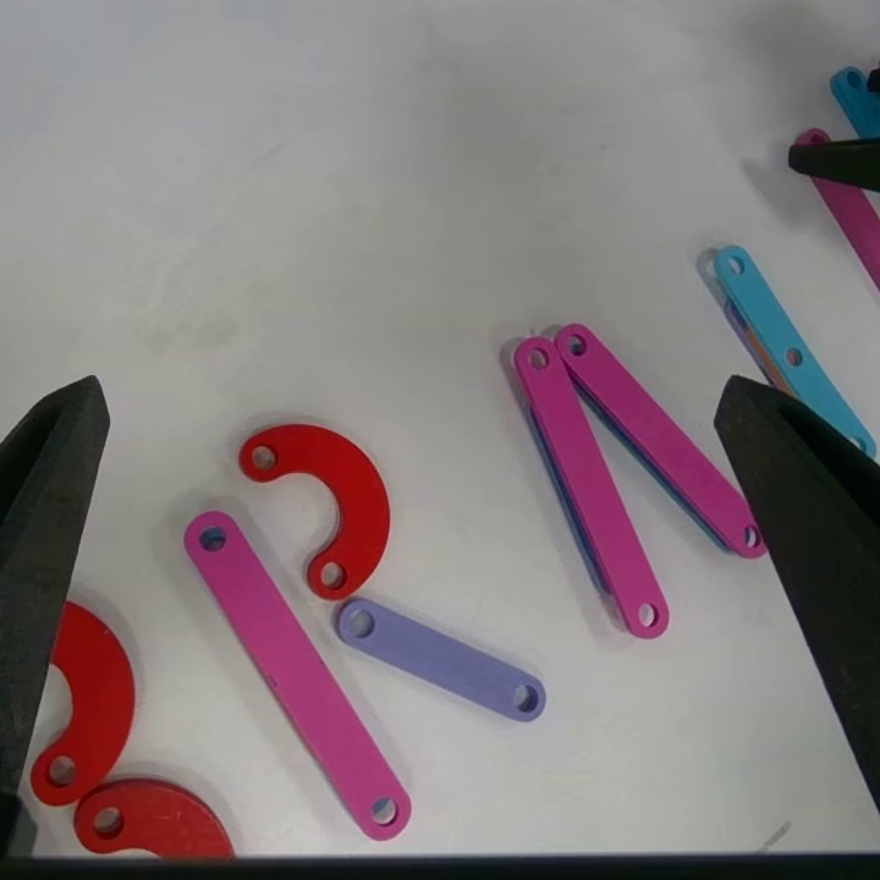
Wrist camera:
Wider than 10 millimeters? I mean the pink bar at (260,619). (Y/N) Y
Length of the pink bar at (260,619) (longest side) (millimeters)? It comes to about 130 millimeters.
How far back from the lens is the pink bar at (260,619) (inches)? It's 10.8 inches away.
